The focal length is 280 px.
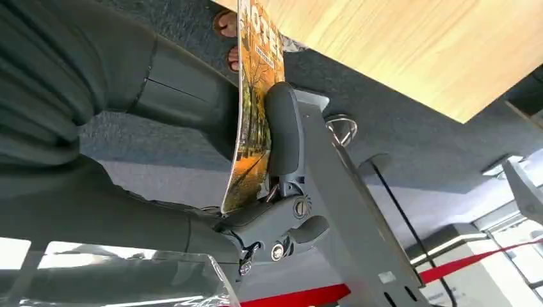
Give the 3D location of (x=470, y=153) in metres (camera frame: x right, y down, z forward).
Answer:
(1.913, -0.015, 2.639)

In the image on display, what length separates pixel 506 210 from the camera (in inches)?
173.15

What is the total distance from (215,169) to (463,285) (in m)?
4.639

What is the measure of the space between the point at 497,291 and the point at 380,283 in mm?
4610

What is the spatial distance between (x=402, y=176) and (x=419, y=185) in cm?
49.0

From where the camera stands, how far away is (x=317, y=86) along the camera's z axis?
1.384 metres

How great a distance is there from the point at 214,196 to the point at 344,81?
3.673 ft

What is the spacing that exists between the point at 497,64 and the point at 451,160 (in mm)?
2671

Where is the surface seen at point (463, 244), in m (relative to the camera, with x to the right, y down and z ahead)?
(3.161, 1.474, 4.518)

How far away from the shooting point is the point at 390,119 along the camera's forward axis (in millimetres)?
1801

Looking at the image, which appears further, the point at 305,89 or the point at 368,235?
the point at 305,89

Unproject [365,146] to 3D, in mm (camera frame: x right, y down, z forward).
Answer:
(664, -61, 1971)

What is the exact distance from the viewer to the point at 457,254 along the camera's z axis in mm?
4504

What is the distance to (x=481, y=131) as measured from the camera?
7.641ft

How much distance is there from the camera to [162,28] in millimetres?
944

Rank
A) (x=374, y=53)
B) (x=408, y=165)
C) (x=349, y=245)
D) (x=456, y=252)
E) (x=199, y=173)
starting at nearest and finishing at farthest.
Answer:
(x=374, y=53) → (x=349, y=245) → (x=199, y=173) → (x=408, y=165) → (x=456, y=252)

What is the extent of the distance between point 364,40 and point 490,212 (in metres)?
5.735

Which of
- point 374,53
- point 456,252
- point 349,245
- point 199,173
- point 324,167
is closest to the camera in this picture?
point 374,53

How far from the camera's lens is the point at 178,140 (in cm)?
140.9

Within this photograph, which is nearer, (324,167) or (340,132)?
(324,167)

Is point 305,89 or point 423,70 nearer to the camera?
point 423,70

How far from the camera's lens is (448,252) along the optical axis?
14.914ft

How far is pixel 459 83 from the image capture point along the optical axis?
377mm
